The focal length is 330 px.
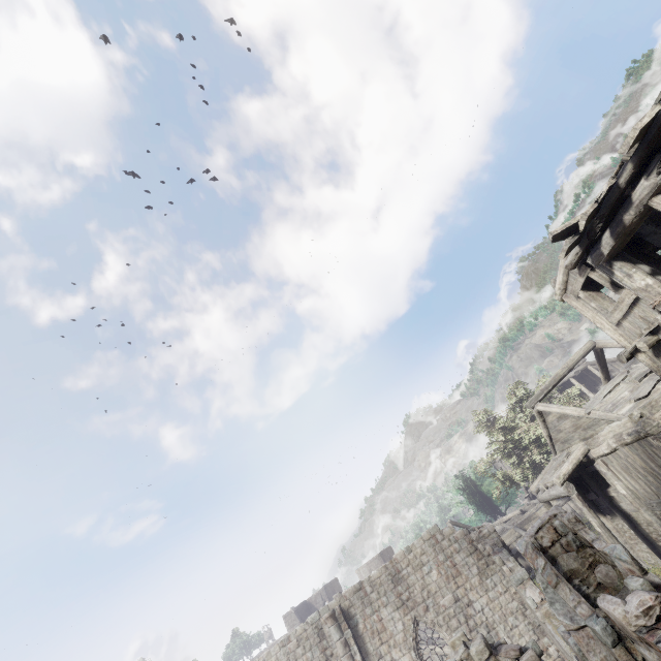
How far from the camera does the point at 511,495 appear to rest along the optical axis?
141 feet

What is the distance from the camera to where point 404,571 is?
61.7 ft

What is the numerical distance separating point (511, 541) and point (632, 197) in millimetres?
31903

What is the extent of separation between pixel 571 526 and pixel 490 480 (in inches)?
1763

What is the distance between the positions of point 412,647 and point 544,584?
51.5 ft

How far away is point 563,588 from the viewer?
6.22m

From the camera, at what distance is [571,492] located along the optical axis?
50.2ft

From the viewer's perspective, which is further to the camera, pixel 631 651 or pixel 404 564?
pixel 404 564

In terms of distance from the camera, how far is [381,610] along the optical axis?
18.2 metres

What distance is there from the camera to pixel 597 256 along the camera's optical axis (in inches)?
348

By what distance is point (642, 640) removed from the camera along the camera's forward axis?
4.72 meters

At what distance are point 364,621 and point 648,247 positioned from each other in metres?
21.9

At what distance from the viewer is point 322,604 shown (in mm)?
45500

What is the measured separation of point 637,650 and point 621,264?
8.04m

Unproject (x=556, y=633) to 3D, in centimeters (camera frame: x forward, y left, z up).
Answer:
(1262, -862, -1157)

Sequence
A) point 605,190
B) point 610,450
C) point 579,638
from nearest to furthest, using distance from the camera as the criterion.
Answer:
point 579,638
point 605,190
point 610,450

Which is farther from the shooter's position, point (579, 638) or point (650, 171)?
point (650, 171)

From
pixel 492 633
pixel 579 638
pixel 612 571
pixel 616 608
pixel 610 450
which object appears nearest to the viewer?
pixel 616 608

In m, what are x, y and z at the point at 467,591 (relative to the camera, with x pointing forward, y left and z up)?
(17.69, -7.32, -13.96)

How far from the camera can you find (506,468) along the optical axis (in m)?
42.0

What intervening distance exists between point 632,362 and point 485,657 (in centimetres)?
3762

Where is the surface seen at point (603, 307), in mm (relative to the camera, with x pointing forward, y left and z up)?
(9875, -8162, 694)

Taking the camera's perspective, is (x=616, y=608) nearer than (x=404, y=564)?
Yes
